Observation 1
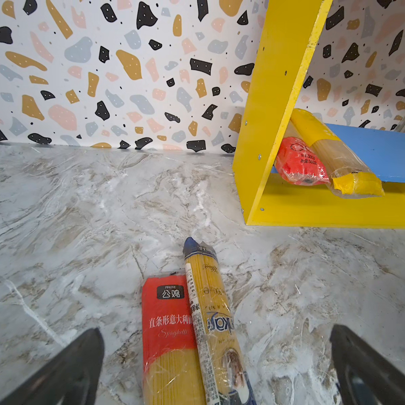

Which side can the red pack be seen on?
Right.
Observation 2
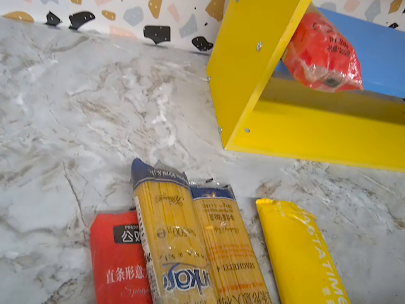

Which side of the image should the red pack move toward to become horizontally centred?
Right.
